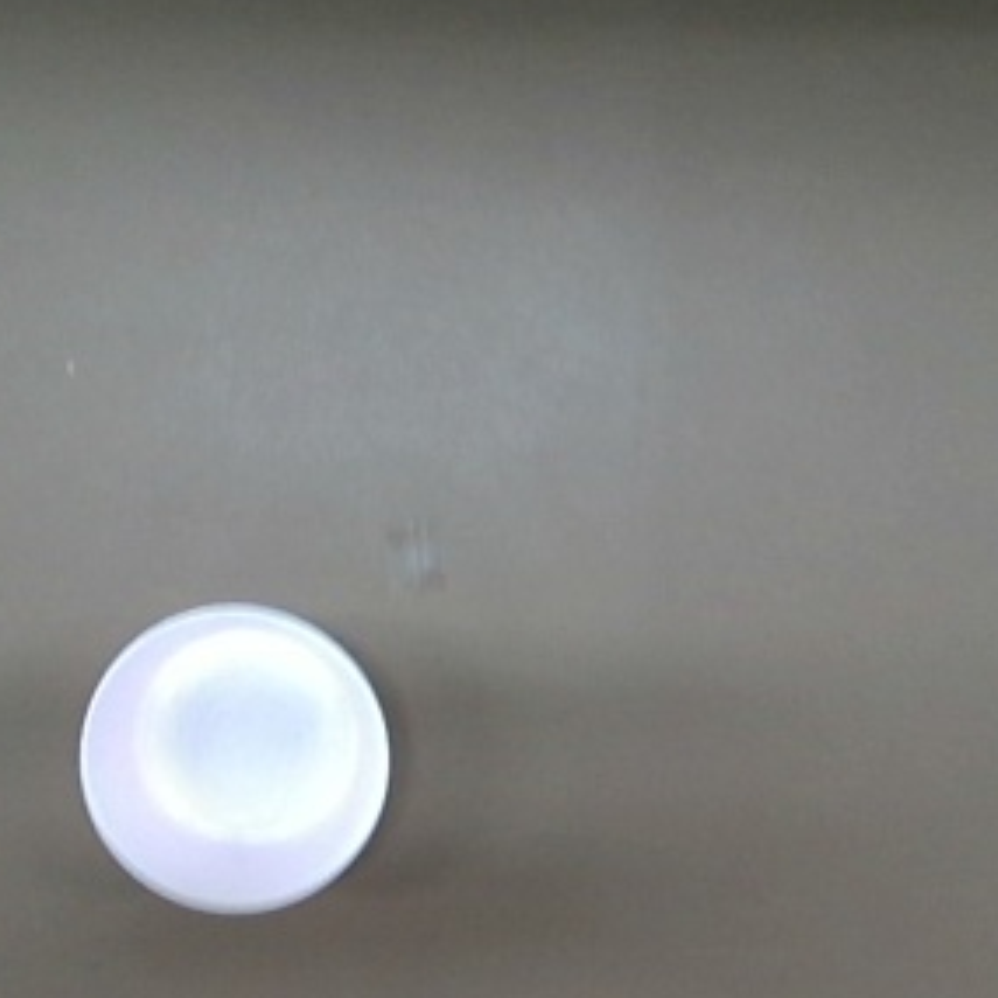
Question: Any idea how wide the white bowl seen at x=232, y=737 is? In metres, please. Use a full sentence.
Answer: The white bowl seen at x=232, y=737 is approximately 0.122 m in width.

